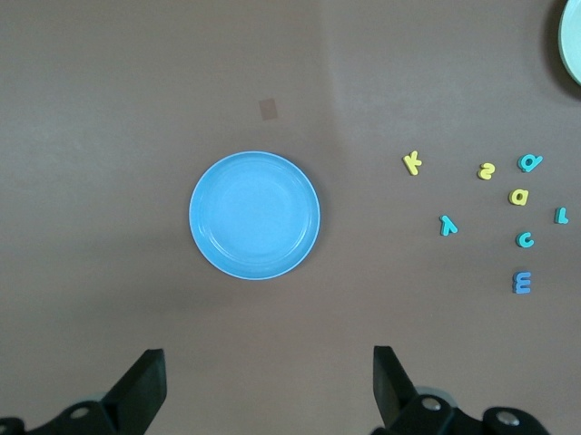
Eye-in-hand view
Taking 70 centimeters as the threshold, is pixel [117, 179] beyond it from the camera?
No.
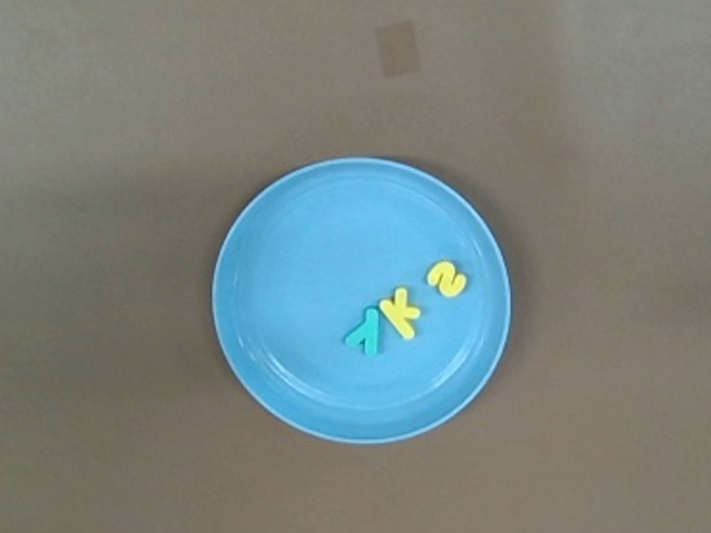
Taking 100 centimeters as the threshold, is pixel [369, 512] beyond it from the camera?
No.
